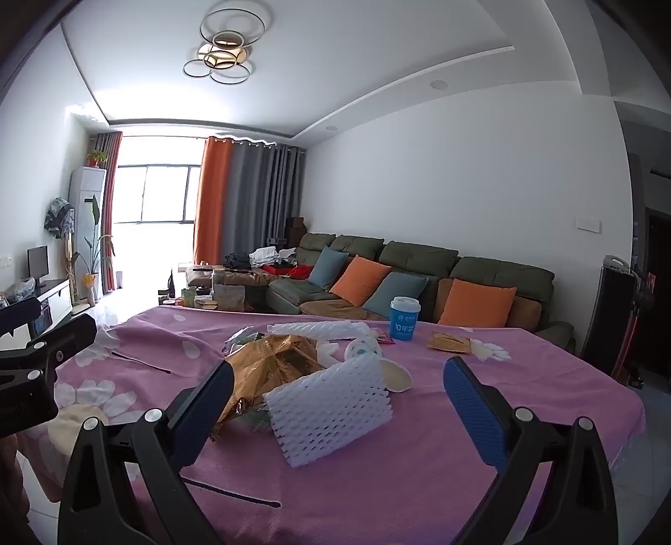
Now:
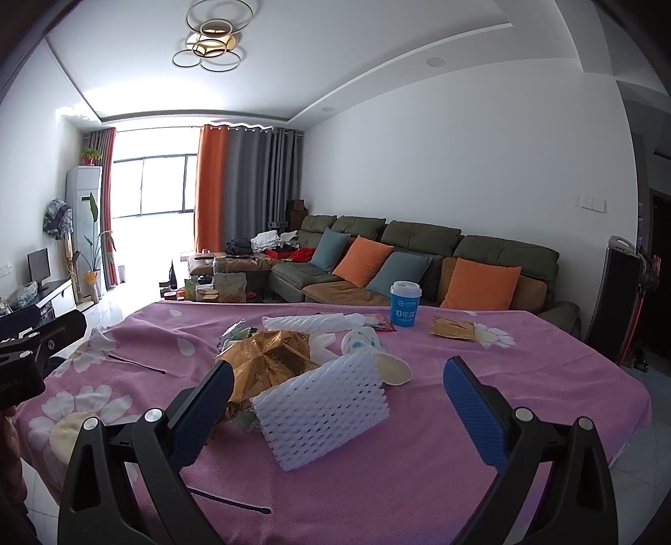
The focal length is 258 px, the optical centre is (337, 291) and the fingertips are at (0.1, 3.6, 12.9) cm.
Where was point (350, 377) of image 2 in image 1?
[357, 378]
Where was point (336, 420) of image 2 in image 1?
[343, 418]
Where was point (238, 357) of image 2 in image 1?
[251, 357]
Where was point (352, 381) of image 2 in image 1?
[358, 382]
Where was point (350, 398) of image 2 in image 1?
[356, 399]
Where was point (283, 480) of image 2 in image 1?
[291, 476]
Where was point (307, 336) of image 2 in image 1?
[315, 342]
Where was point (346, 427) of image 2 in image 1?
[352, 426]
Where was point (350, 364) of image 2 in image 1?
[357, 366]
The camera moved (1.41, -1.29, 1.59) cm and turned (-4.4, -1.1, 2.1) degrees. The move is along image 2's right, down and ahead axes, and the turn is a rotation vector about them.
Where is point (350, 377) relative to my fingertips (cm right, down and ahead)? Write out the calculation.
Match in image 1: (357, 378)
Lens distortion: small
Without the rotation = (357, 378) rotated by (4.4, 1.1, -2.1) degrees = (364, 356)
Shift in y = 356 - 377 = -21 px
Pixels from centre = 356 - 291 = 65 px
Depth = (focal length · move down - pixels from centre · move ahead) / shift = (258 · (-1.29) - 65 · 1.59) / (-21) = (-332.82 - 103.35) / (-21) = -436.17 / (-21) = 20.8 cm
Right of the camera ≈ 1.1 cm
Down from the camera ≈ 7.2 cm
Offset = (right, down, depth) - fingertips = (1.1, 7.2, 20.8) - (0.1, 3.6, 12.9) = (1.0, 3.6, 7.9) cm
If I closed now, would that point be between the fingertips? no
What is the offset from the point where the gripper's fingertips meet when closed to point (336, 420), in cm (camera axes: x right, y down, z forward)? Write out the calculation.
Match in image 1: (343, 418)
Lens distortion: small
Without the rotation = (343, 418) rotated by (4.4, 1.1, -2.1) degrees = (352, 394)
Shift in y = 394 - 420 = -26 px
Pixels from centre = 394 - 291 = 103 px
Depth = (focal length · move down - pixels from centre · move ahead) / shift = (258 · (-1.29) - 103 · 1.59) / (-26) = (-332.82 - 163.77) / (-26) = -496.59 / (-26) = 19.1 cm
Right of the camera ≈ -0.1 cm
Down from the camera ≈ 10.5 cm
Offset = (right, down, depth) - fingertips = (-0.1, 10.5, 19.1) - (0.1, 3.6, 12.9) = (-0.2, 6.9, 6.2) cm
If I closed now, would that point be between the fingertips? no
